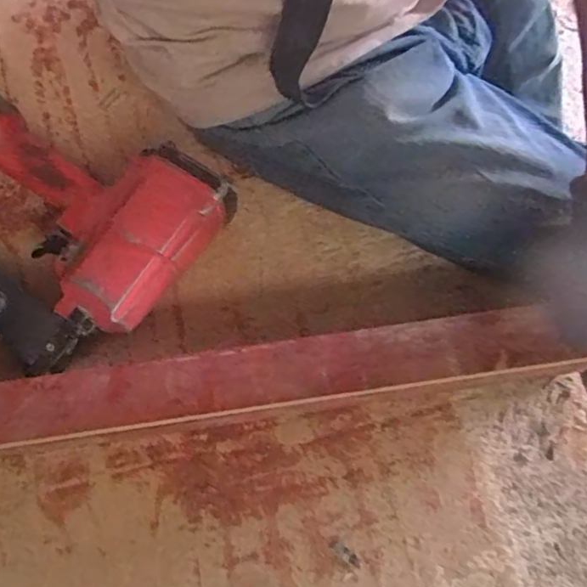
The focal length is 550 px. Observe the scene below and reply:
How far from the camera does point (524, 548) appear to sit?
1.567 ft

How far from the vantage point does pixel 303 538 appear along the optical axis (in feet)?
1.45

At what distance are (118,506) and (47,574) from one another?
7.2 centimetres

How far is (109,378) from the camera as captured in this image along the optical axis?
394mm

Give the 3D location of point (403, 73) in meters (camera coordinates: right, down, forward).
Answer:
(0.078, -0.169, 0.456)

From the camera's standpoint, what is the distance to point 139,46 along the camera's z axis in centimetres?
42.1

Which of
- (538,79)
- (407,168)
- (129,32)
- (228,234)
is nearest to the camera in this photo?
(129,32)

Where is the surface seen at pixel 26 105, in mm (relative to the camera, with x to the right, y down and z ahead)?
(-273, -192, 527)

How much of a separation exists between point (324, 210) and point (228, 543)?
12.16 inches

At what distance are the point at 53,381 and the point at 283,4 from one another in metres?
0.32

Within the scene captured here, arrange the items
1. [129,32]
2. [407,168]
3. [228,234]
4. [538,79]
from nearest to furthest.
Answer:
[129,32] → [407,168] → [228,234] → [538,79]

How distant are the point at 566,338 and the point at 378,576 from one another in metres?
0.23

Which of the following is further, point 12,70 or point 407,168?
point 12,70

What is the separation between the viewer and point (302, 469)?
0.46 meters

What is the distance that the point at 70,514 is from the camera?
40.9 centimetres

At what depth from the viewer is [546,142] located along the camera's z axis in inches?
20.15

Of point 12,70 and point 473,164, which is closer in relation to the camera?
point 473,164

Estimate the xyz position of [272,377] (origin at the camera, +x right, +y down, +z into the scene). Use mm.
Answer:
(-19, 63, 417)

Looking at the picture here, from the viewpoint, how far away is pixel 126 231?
0.42 metres

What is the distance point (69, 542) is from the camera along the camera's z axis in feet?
1.32

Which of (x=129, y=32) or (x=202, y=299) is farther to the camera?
(x=202, y=299)

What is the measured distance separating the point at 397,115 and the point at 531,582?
378mm

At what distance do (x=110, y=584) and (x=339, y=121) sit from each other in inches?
15.71
